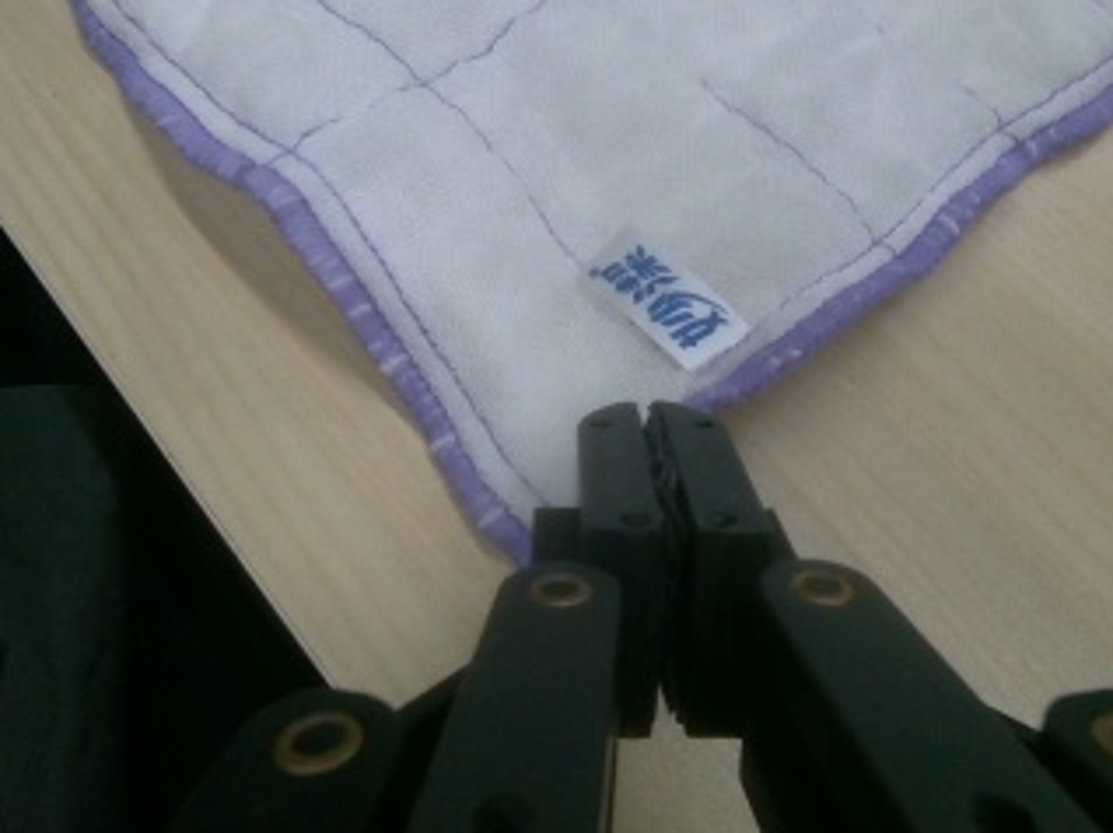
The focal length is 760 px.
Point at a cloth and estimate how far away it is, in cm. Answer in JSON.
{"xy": [621, 152], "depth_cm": 14.4}
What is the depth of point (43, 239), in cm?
13.3
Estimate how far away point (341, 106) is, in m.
0.13
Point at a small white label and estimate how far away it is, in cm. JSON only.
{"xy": [670, 302], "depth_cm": 11.7}
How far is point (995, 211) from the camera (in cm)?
14.7
